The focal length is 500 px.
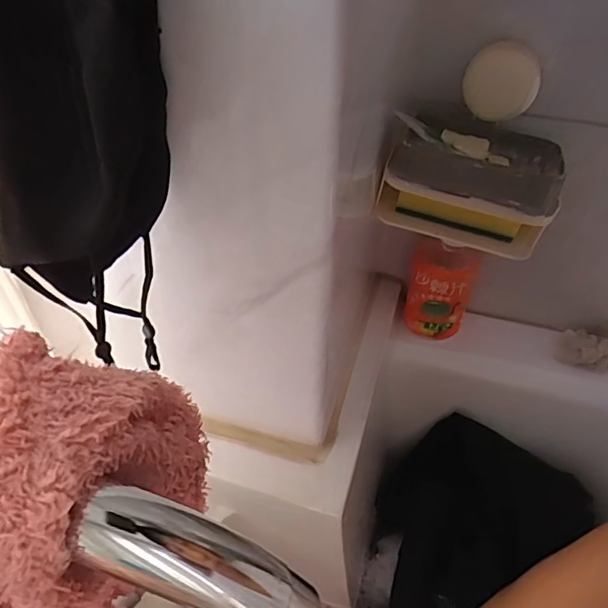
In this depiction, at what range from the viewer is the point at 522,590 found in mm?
360

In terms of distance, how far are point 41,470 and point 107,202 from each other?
134mm

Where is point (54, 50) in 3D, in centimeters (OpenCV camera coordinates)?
(-9.2, -9.4, 18.6)

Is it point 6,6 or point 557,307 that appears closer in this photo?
point 6,6

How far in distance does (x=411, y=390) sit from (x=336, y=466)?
16.5 centimetres

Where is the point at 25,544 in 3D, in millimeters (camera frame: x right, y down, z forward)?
(-60, 52, 109)

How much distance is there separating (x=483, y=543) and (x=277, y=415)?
0.262m

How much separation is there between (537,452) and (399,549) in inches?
7.08

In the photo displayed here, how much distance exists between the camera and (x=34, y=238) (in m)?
0.225

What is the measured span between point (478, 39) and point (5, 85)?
0.351m

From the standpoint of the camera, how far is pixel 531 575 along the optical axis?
0.362 m

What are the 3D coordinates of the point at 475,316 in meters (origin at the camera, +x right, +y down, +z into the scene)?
(0.193, 0.014, 0.563)

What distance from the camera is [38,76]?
0.191 meters

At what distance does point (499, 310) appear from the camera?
0.556 m

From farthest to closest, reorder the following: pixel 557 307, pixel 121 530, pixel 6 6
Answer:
pixel 557 307
pixel 6 6
pixel 121 530

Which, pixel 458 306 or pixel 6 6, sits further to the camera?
pixel 458 306

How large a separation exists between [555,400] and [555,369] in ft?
0.101

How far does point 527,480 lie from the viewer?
0.525 metres

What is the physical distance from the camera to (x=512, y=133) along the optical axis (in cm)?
40.0

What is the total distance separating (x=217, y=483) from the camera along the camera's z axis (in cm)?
41.4

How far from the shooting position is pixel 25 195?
216 millimetres

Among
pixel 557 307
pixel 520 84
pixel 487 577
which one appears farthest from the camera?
pixel 557 307

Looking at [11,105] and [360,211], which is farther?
[360,211]
